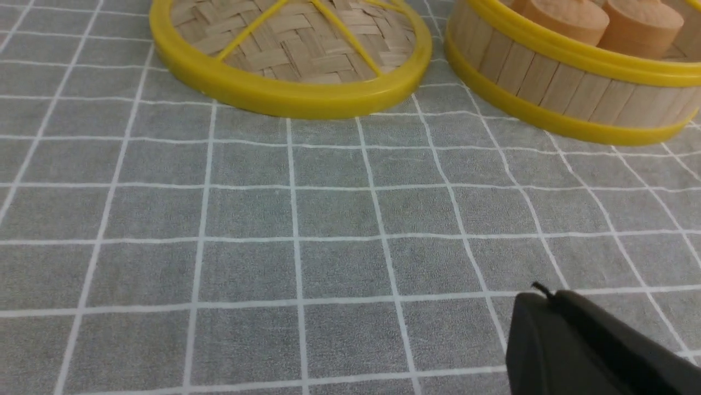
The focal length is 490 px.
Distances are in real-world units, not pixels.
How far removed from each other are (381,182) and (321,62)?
0.341 ft

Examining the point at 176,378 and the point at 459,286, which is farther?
the point at 459,286

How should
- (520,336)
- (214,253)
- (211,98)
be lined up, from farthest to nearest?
(211,98) > (214,253) > (520,336)

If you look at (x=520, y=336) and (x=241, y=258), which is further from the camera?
(x=241, y=258)

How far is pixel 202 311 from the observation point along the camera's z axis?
218 mm

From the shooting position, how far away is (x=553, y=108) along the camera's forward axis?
0.350 metres

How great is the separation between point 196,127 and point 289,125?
0.187ft

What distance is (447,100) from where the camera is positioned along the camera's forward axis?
1.213ft

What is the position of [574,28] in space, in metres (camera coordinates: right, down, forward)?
(0.158, -0.125, 0.355)

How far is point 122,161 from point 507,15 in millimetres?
269

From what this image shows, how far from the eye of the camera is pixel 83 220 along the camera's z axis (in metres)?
0.243

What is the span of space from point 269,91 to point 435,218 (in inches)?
5.19

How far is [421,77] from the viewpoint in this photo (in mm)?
375

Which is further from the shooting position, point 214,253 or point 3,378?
point 214,253

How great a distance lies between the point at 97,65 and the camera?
0.335 meters

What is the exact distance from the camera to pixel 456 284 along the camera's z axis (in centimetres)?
24.9

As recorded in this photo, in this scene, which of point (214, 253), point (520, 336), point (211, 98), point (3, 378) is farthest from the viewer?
point (211, 98)

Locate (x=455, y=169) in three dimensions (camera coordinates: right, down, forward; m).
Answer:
(0.065, -0.021, 0.312)

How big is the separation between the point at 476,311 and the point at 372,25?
242 mm

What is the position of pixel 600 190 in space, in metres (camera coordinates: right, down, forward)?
(0.159, -0.008, 0.319)

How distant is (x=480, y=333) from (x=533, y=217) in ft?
0.306

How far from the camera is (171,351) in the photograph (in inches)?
8.01

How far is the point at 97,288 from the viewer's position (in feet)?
0.717
